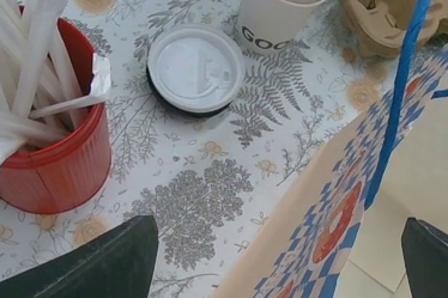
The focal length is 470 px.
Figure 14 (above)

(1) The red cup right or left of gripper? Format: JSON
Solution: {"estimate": "left"}
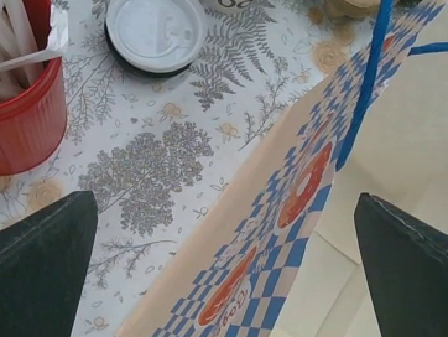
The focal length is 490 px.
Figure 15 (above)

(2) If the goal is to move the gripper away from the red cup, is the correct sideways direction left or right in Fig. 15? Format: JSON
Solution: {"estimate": "right"}
